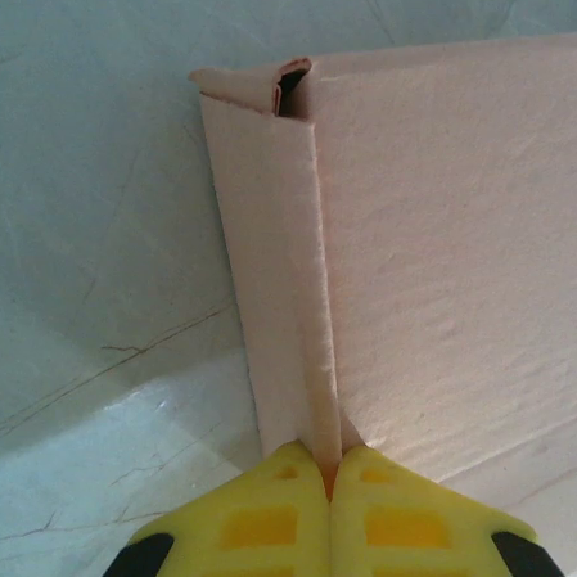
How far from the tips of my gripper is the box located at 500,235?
0.057 m
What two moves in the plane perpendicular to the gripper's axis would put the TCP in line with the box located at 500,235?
0.033 m to the right / 0.038 m up
